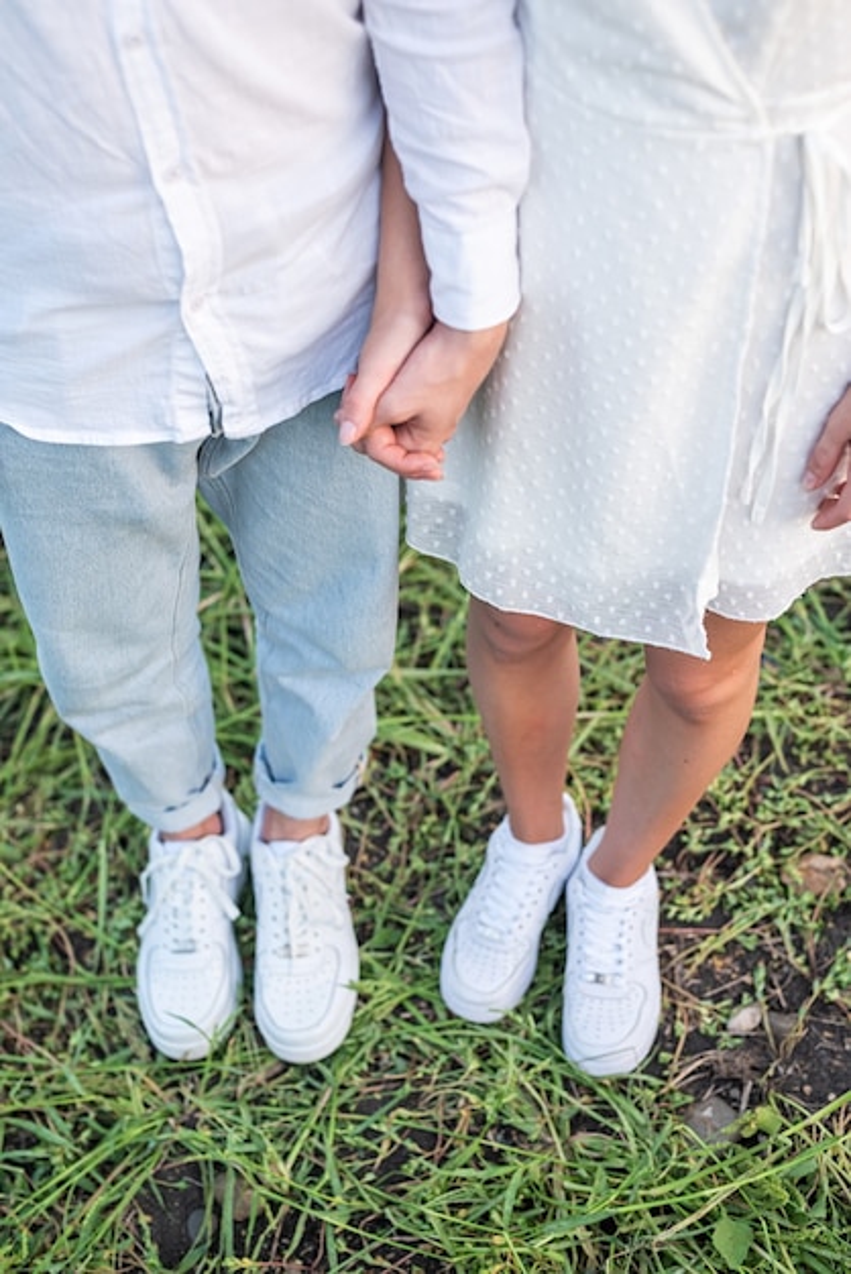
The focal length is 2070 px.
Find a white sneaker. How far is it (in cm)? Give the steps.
Pixel: (192, 937)
Opposite edges: (176, 1059), (224, 796)
Size in the image = √((224 - 176)² + (1059 - 796)²) = 267 px
Actual size ≈ 25.0 cm
Distance = focal length · actual size / size in the image = 2070 · 25.0 / 267 = 193.8 cm
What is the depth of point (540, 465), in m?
1.490
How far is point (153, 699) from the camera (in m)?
1.738
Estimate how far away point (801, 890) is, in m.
1.979
